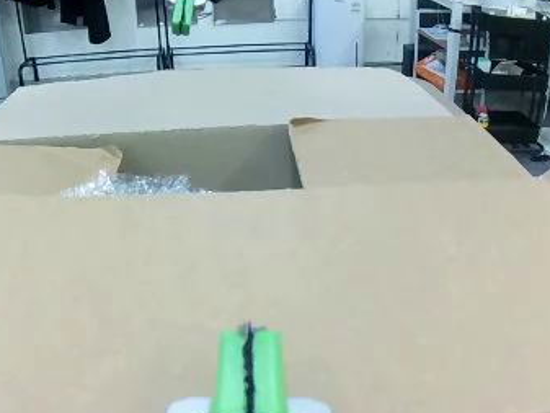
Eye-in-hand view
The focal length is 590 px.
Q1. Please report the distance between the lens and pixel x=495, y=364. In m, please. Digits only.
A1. 0.170

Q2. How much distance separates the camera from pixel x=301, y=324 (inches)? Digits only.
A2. 7.3

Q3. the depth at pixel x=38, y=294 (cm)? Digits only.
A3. 19.0

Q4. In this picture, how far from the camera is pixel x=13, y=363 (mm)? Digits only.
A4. 163

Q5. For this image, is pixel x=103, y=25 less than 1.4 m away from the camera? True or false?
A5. False.

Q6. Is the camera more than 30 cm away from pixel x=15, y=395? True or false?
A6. False.

